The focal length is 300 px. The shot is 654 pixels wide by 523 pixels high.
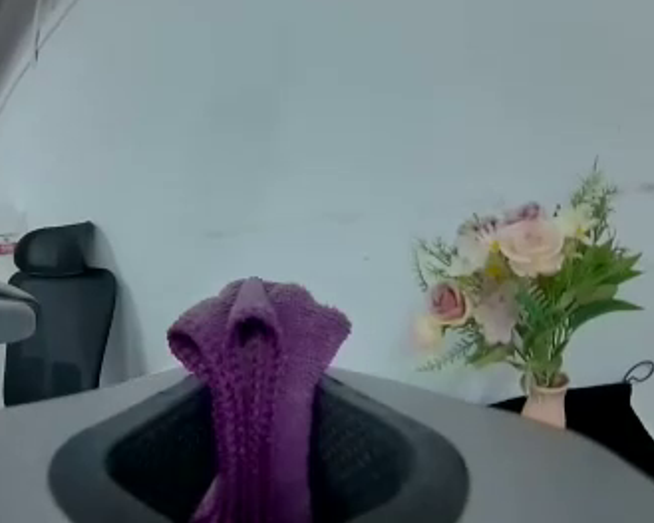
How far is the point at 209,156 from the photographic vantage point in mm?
546

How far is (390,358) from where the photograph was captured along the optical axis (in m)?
0.480

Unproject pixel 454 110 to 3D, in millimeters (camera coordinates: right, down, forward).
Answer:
(187, -206, 387)

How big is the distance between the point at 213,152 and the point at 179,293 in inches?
12.89

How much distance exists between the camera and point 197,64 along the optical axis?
0.524 m

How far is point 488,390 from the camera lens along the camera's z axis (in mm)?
433

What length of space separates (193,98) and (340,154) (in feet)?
1.199

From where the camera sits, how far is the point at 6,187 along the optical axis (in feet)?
3.690

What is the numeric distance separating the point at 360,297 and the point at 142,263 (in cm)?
55.1

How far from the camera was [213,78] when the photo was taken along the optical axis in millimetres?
516

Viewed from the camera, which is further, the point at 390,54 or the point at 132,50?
the point at 132,50

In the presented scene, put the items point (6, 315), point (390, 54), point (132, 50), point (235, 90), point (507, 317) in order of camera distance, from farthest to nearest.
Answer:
point (132, 50), point (235, 90), point (390, 54), point (507, 317), point (6, 315)

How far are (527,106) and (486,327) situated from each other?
320 mm

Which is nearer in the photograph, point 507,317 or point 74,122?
point 507,317

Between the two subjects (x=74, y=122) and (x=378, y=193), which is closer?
(x=378, y=193)

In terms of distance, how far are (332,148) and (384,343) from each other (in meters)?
0.318

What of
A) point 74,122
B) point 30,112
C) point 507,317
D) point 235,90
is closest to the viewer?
point 507,317

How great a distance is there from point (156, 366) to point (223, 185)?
527 mm

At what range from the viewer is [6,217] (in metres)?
0.933

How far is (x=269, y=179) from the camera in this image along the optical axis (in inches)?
19.91

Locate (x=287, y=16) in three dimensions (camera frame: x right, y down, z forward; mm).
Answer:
(-57, -447, 441)

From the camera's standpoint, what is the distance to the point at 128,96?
24.40 inches

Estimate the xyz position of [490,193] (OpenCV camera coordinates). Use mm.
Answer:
(226, -86, 392)
